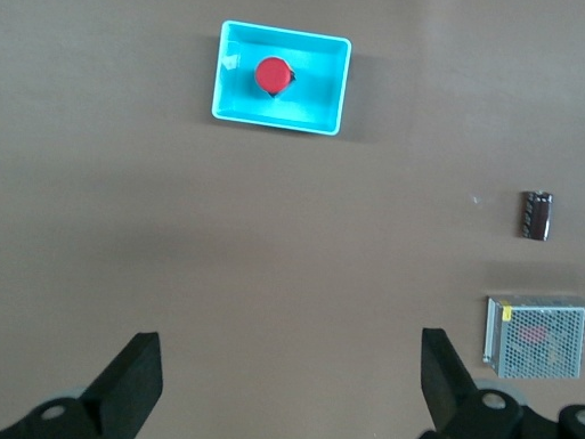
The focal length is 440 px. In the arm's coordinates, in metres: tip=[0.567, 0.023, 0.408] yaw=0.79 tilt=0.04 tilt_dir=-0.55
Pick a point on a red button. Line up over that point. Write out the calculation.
Red button: at (274, 75)
Where the gripper would land: (311, 182)
Gap right in the image ≈ -0.038 m
Gap up in the image ≈ 0.129 m
Image right, in the arm's axes = (cos(yaw), sin(yaw)) = (cos(0.79), sin(0.79)) = (0.704, 0.710)
Image up, in the arm's axes = (-sin(yaw), cos(yaw)) = (-0.710, 0.704)
Move = gap right × image right + gap up × image up = -0.038 × (0.704, 0.710) + 0.129 × (-0.710, 0.704) = (-0.118, 0.064) m
Goal = tip + move = (0.567, 0.023) + (-0.118, 0.064) = (0.449, 0.087) m
Length of the move = √((-0.118)² + 0.064²) = 0.134 m
Lined up before the move (within 0.02 m)? 0.134 ≥ 0.02, so no
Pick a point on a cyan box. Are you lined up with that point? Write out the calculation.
Cyan box: at (321, 91)
Where the gripper would land: (311, 182)
Gap right in the image ≈ 0.014 m
Gap up in the image ≈ 0.115 m
Image right, in the arm's axes = (cos(yaw), sin(yaw)) = (cos(0.79), sin(0.79)) = (0.704, 0.710)
Image up, in the arm's axes = (-sin(yaw), cos(yaw)) = (-0.710, 0.704)
Move = gap right × image right + gap up × image up = 0.014 × (0.704, 0.710) + 0.115 × (-0.710, 0.704) = (-0.072, 0.091) m
Goal = tip + move = (0.567, 0.023) + (-0.072, 0.091) = (0.495, 0.114) m
Length of the move = √((-0.072)² + 0.091²) = 0.116 m
Lined up (within 0.02 m)? 0.116 ≥ 0.02, so no
